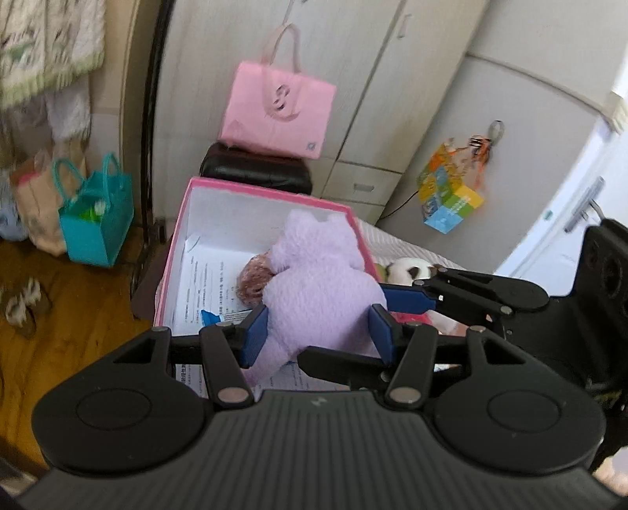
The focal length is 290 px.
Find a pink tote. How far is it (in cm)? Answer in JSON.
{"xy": [275, 110], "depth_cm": 81.3}
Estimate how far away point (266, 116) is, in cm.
81.1
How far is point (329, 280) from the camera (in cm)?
15.2
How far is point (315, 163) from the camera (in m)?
1.121
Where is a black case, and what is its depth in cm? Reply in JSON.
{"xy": [255, 169], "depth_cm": 85.5}
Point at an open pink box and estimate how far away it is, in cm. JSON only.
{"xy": [271, 196], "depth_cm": 34.5}
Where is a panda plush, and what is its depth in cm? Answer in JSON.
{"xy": [408, 271], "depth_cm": 40.4}
